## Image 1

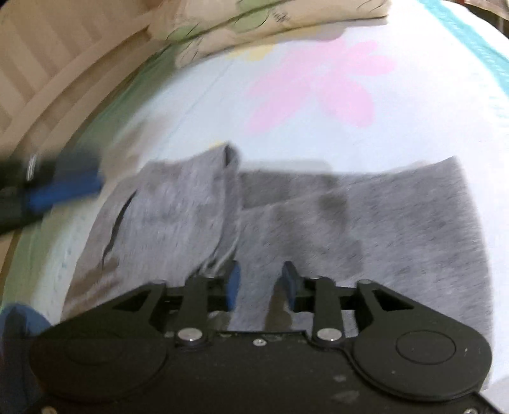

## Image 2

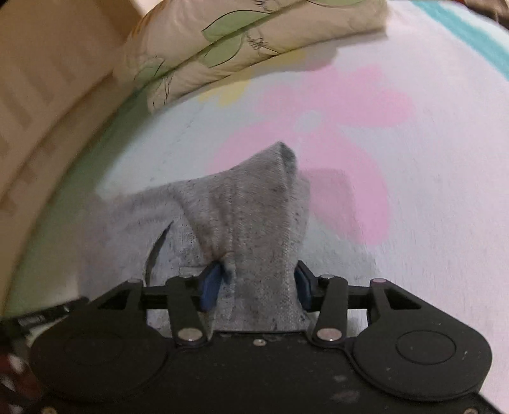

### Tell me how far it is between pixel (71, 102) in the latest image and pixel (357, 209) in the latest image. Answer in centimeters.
about 97 cm

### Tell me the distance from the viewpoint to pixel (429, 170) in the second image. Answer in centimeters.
about 20 cm

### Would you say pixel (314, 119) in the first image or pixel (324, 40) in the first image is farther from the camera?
pixel (324, 40) in the first image

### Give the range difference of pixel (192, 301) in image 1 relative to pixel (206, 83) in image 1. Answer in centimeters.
about -41 cm

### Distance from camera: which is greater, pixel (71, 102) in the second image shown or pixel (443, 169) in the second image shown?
pixel (71, 102) in the second image shown

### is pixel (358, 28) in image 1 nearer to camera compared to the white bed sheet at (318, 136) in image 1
no

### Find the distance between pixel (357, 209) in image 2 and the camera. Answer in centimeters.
about 21 cm

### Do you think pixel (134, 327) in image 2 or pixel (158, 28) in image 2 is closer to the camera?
pixel (134, 327) in image 2

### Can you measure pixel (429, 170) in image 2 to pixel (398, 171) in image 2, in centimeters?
about 4 cm

